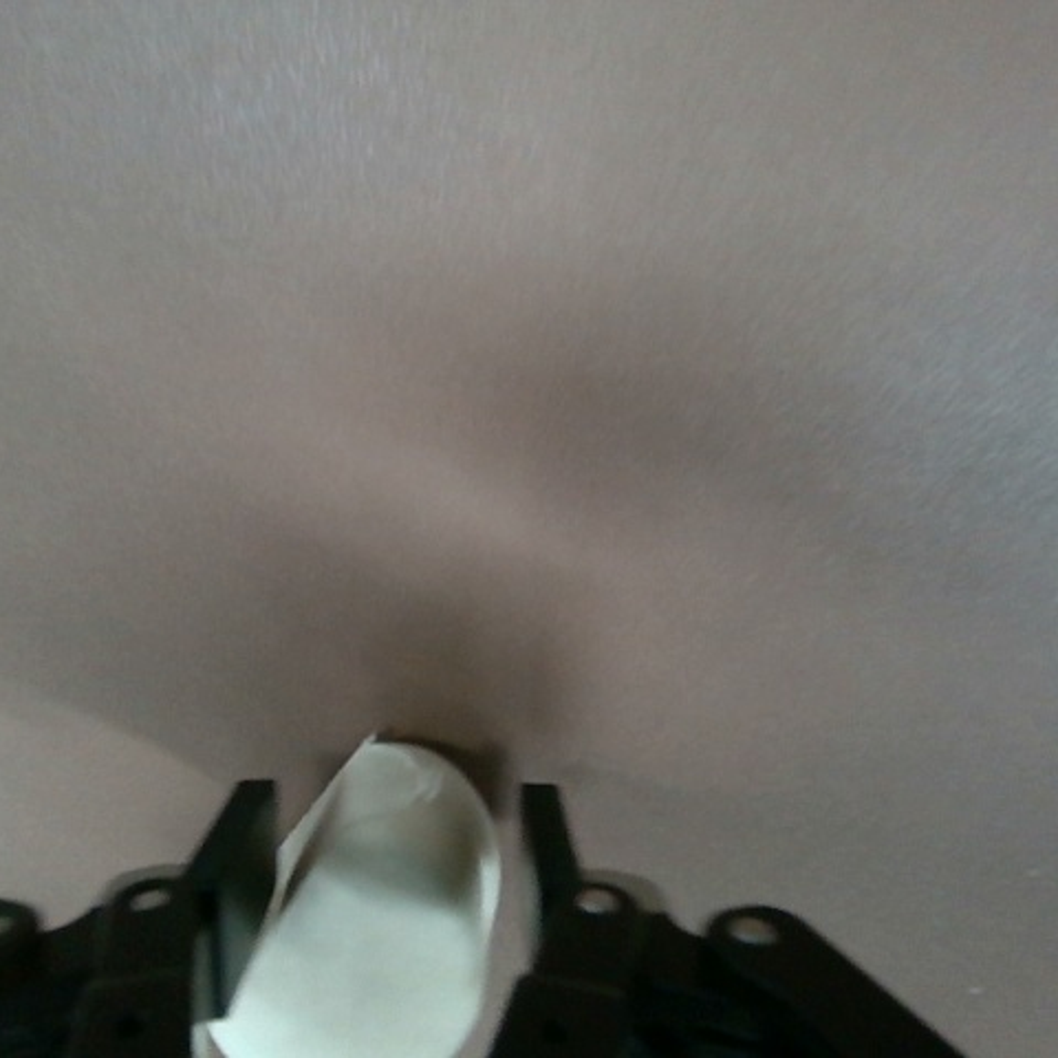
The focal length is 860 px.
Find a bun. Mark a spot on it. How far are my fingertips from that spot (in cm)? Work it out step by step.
Where the fingertips would meet: pixel (394, 861), depth ≈ 16.4 cm
Bun: pixel (386, 904), depth ≈ 13.4 cm
Ahead = object depth - fingertip depth = 13.4 - 16.4 = -3.0 cm
Right of the fingertips ≈ 0.1 cm
Down from the fingertips ≈ -0.5 cm
Distance = √(ahead² + right² + down²) = √((-3.0)² + 0.1² + (-0.5)²) = 3.0 cm
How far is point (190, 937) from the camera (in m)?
0.11
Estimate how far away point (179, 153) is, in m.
0.13
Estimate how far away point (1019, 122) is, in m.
0.12
